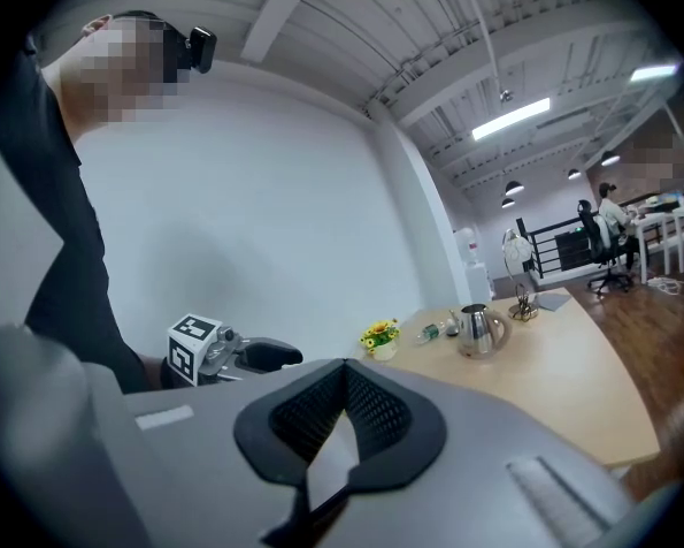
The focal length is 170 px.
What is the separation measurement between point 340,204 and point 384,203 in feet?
1.66

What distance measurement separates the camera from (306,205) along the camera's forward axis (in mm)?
862

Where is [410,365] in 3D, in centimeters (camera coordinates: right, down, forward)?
(27.9, 37.2, 62.7)

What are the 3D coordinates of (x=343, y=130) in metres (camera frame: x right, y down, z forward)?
(0.002, -1.240, 1.260)

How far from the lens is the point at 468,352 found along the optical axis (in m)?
0.51

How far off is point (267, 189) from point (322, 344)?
2.498ft

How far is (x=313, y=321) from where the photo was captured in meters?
0.74

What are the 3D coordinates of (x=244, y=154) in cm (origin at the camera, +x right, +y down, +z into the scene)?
(-47.8, -57.9, 69.1)

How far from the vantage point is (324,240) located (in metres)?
0.89

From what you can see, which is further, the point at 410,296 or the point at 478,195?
the point at 478,195

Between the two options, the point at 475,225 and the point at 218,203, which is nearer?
the point at 218,203

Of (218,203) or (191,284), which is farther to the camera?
(218,203)

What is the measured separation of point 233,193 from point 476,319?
1.06 m

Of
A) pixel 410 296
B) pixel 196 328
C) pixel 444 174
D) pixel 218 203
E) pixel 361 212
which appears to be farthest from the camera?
pixel 444 174

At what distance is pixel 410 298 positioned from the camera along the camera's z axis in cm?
127.4

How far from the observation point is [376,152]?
151.4 centimetres

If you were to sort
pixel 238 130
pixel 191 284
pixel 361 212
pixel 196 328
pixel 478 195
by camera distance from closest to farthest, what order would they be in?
pixel 196 328 < pixel 191 284 < pixel 238 130 < pixel 361 212 < pixel 478 195

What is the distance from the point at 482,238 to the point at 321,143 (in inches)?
226.37

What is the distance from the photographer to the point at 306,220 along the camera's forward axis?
2.766 ft

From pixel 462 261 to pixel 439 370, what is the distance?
5.824 feet

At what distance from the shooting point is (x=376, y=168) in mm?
1414

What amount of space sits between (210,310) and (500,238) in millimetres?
6506

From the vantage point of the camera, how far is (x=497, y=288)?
10.320 ft
